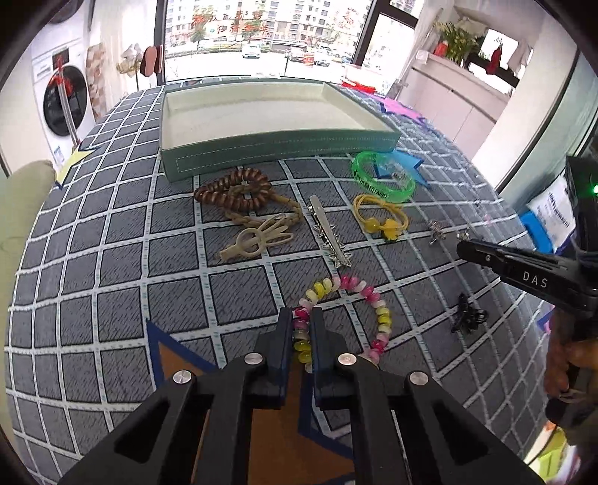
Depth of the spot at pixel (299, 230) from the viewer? Approximately 7.2 inches.
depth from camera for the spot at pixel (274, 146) Approximately 8.2 inches.
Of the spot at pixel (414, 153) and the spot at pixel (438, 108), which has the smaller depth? The spot at pixel (414, 153).
